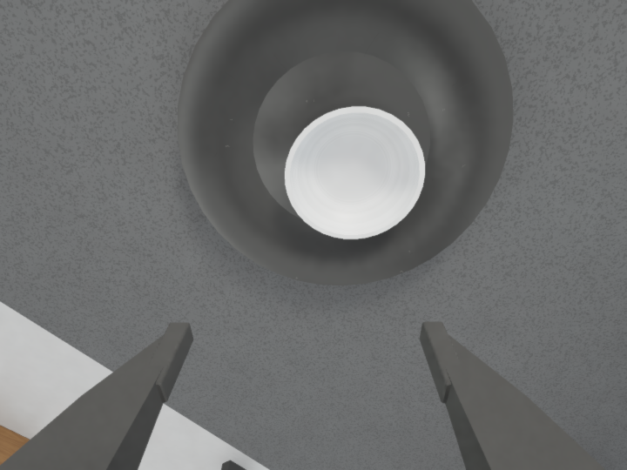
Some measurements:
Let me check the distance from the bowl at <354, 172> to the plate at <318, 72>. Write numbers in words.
six centimetres
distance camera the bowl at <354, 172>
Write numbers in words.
twenty-two centimetres
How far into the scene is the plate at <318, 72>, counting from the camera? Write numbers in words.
nineteen centimetres
